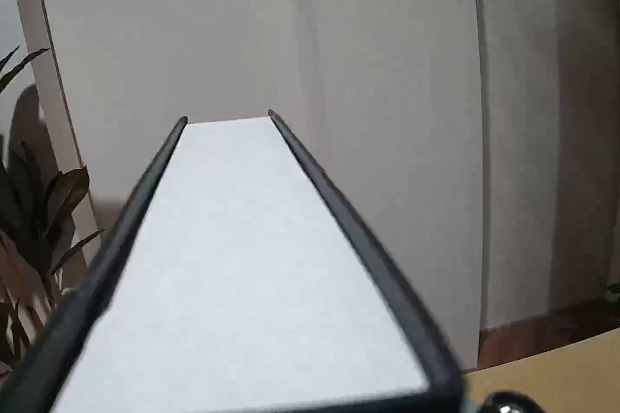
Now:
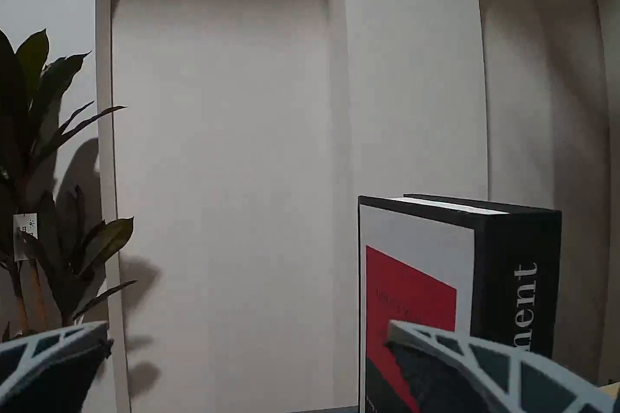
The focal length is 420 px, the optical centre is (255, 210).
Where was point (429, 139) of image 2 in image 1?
[410, 32]
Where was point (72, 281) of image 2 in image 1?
[37, 242]
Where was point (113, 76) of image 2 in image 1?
[45, 9]
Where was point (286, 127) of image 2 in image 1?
[247, 36]
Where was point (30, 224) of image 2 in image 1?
out of view
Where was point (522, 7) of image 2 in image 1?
out of view
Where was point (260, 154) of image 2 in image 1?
[222, 71]
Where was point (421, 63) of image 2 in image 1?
out of view
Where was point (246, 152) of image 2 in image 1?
[206, 71]
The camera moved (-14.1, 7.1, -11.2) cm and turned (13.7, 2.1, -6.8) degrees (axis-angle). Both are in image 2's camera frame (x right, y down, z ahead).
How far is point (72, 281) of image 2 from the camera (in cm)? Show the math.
Match in image 1: (37, 242)
Lens distortion: too large to triangulate
Depth by eye ≈ 116.8 cm
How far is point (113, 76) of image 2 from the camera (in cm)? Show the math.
Match in image 1: (45, 9)
Lens distortion: too large to triangulate
Depth by eye ≈ 145.6 cm
